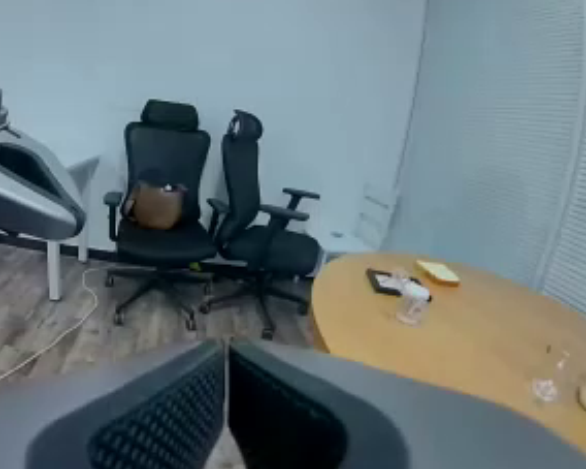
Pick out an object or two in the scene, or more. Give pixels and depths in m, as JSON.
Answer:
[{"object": "container", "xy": [413, 300], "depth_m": 0.661}]

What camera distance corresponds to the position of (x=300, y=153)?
2.07 meters

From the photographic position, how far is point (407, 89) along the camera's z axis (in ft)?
6.43

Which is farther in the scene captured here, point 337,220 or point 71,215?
point 337,220

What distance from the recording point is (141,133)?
5.324ft

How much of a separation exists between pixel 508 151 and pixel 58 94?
2.53m

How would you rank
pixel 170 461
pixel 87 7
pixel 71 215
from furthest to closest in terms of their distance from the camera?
pixel 87 7
pixel 71 215
pixel 170 461

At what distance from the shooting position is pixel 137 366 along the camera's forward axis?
0.08 m

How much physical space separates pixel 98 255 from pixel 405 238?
6.730 feet

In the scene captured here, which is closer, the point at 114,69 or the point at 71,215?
the point at 71,215

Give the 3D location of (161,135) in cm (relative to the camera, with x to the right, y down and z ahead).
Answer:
(-77.2, -58.5, 167.8)

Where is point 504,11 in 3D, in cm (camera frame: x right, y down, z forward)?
(109.5, -103.3, 120.0)

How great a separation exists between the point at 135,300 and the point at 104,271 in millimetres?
387

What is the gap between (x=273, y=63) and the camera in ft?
5.99

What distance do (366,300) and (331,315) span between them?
13.7 cm

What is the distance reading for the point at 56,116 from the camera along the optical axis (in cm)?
155.0

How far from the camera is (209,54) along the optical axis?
170.5 cm

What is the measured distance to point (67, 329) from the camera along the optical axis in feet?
4.20
